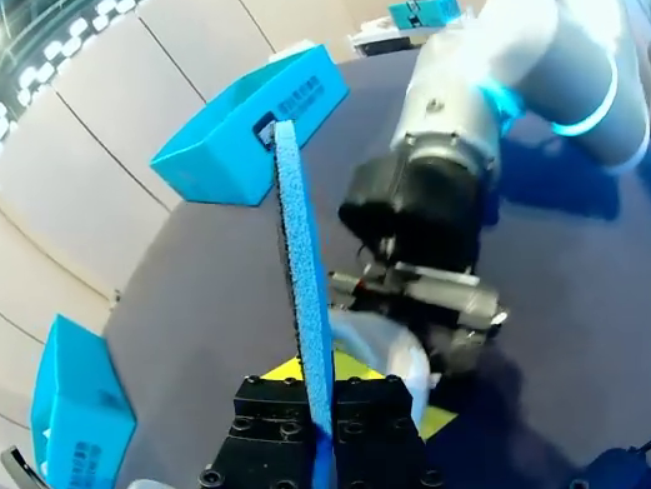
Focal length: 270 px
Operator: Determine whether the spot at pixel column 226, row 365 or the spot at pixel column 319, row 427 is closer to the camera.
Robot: The spot at pixel column 319, row 427 is closer.
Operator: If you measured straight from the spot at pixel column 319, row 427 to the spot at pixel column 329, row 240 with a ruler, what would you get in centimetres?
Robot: I get 24.0 centimeters.
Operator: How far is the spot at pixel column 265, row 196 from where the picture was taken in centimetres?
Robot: Roughly 42.0 centimeters.
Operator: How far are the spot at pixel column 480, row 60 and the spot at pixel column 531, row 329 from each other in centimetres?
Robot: Roughly 22.5 centimeters.
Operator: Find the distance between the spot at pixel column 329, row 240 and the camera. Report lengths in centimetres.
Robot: Approximately 30.6 centimeters.
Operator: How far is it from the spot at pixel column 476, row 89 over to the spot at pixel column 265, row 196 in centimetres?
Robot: ~34.3 centimeters
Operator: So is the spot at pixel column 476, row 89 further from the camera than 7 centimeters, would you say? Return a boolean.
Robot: true
